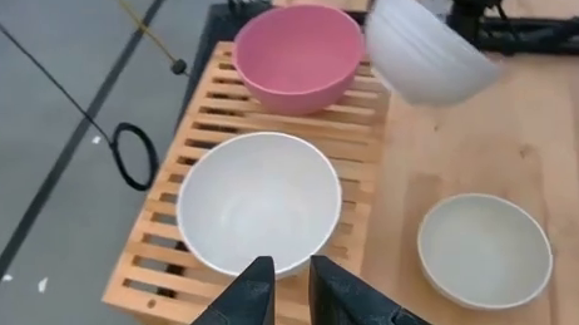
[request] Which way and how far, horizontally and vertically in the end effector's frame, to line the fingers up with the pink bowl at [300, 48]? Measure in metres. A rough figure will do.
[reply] 0.03 metres right, 0.06 metres up.
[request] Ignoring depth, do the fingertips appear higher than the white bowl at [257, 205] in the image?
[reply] Nope.
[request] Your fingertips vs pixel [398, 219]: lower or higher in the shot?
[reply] Lower.
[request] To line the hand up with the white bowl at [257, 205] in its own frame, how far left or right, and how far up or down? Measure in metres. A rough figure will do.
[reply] 0.02 metres left, 0.09 metres down.
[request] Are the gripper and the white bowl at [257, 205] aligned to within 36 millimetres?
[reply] Nope.
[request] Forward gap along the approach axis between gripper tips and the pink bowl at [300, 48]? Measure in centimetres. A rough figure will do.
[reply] 44 centimetres.
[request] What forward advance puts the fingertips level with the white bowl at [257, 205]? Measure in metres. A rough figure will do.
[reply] 0.30 metres.
